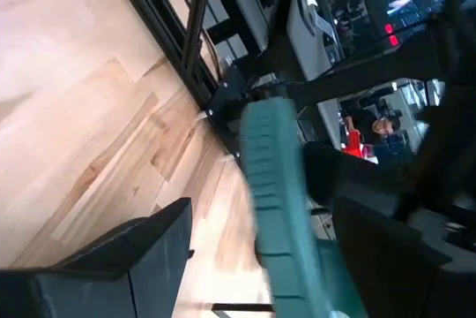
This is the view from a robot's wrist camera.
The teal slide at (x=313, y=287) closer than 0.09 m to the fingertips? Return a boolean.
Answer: true
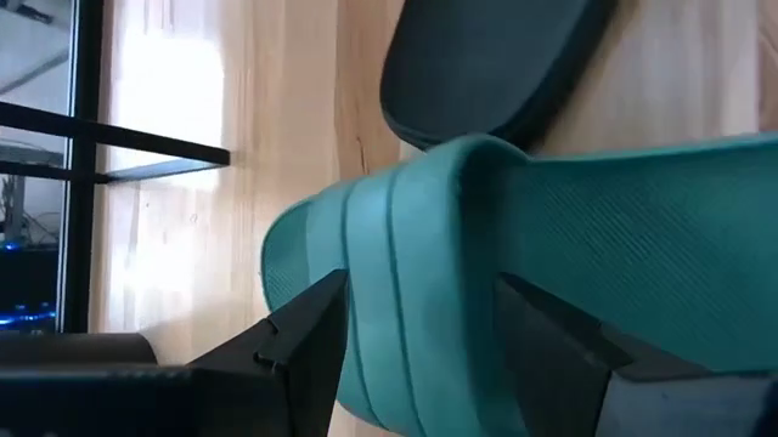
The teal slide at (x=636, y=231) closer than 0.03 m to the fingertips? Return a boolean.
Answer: false
